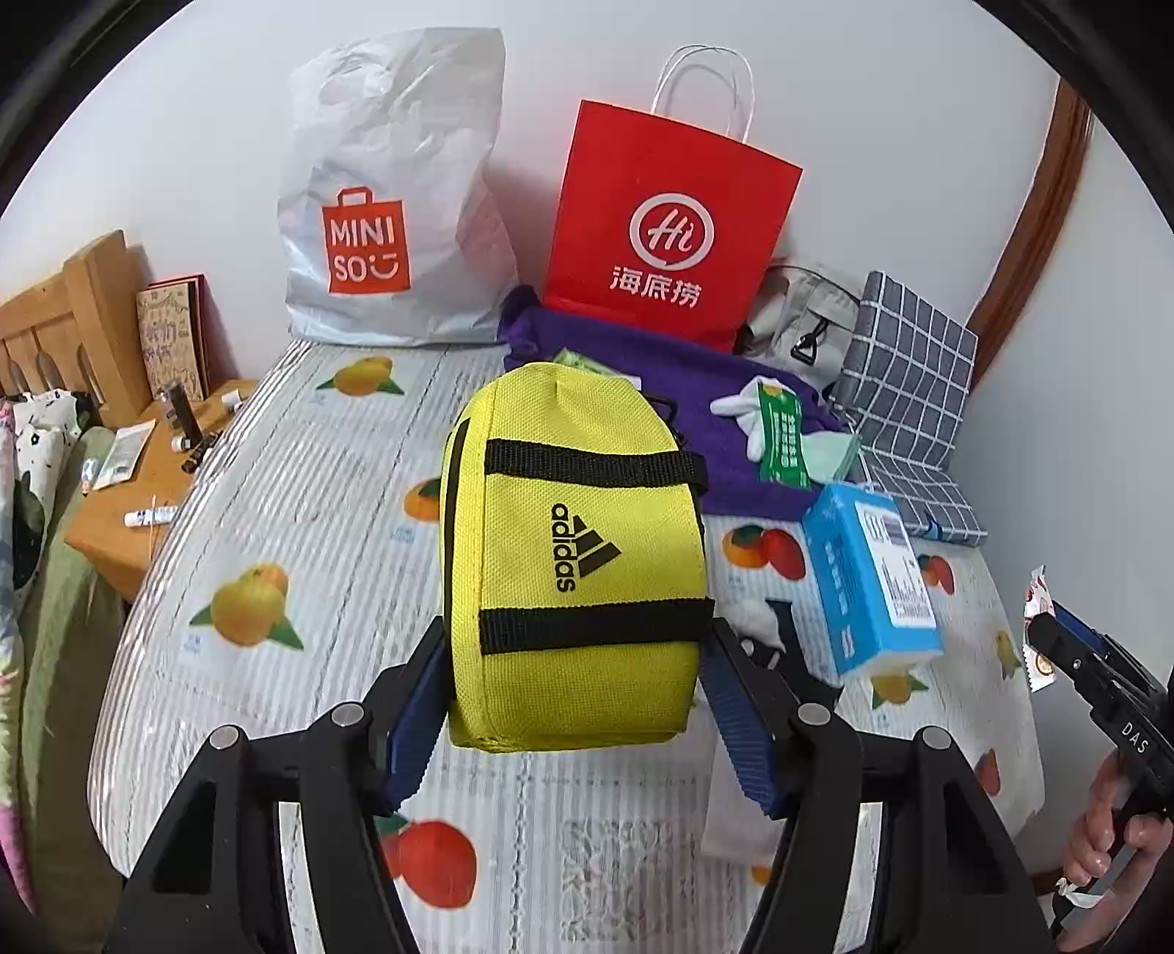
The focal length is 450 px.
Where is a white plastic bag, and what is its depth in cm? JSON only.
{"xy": [393, 233], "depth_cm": 29.8}
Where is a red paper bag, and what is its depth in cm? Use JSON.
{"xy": [670, 213], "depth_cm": 36.4}
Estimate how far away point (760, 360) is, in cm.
50.6
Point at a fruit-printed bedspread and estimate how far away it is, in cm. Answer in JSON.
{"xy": [295, 574], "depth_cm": 25.5}
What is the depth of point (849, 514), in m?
0.319
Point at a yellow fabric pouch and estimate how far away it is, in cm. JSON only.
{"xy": [572, 555], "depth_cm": 10.9}
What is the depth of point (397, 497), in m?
0.313
